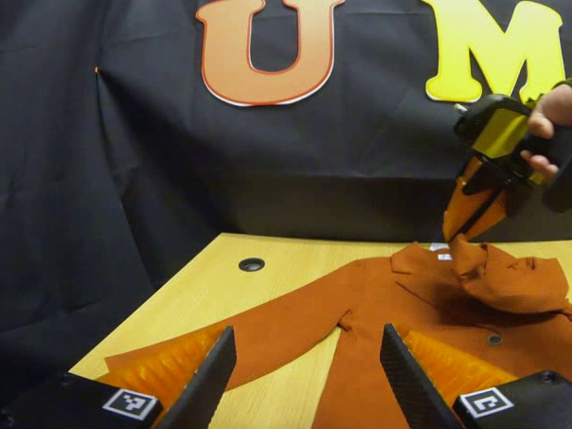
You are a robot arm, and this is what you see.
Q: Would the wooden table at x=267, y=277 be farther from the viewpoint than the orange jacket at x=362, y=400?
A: Yes
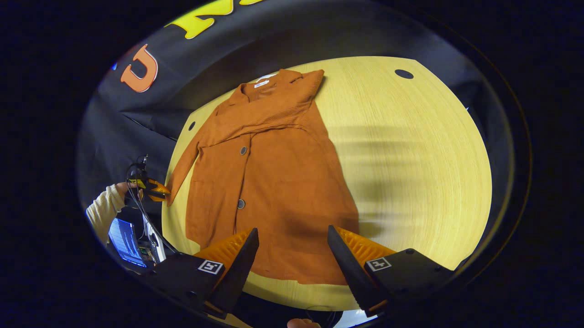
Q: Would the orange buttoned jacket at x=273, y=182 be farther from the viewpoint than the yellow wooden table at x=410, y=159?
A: Yes
